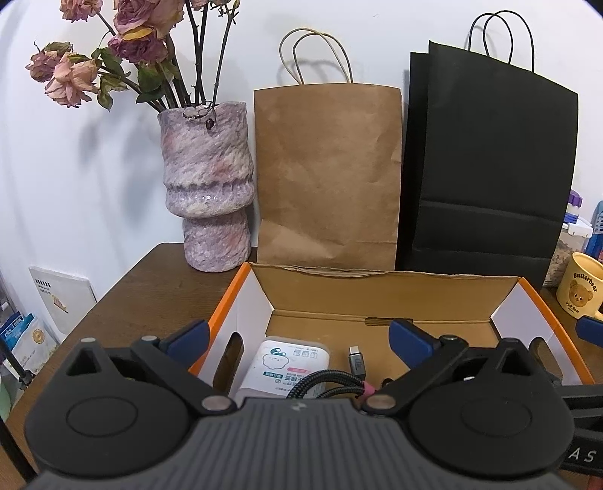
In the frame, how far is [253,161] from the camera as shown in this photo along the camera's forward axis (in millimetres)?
419

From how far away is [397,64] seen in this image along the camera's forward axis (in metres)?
0.333

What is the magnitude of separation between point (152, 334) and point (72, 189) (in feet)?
1.676

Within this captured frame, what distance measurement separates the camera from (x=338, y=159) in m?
0.356

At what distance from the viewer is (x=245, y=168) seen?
36.7 centimetres

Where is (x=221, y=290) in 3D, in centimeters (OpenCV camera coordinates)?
(-10.9, 5.3, 37.6)

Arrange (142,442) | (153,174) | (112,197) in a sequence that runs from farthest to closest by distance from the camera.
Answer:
(112,197) → (153,174) → (142,442)

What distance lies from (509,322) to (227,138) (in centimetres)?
41.6

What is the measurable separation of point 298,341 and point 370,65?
0.384 meters

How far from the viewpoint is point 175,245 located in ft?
1.636

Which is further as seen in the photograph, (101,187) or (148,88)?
(101,187)

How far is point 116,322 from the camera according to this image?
0.306 metres

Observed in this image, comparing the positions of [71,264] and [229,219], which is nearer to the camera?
[229,219]

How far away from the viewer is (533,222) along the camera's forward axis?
0.296m

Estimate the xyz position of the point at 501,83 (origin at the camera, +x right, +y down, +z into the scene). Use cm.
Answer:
(24.7, -20.5, 23.0)

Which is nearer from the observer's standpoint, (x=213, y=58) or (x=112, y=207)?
(x=213, y=58)

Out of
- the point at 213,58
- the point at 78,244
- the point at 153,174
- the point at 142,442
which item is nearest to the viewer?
the point at 142,442

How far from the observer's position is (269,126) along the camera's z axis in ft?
1.212

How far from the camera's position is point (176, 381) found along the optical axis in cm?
6.7

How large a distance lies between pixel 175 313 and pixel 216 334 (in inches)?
6.00

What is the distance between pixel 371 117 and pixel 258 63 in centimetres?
19.7

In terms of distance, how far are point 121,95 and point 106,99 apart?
206 millimetres

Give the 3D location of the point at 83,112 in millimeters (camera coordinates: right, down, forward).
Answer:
(-474, -305, 422)
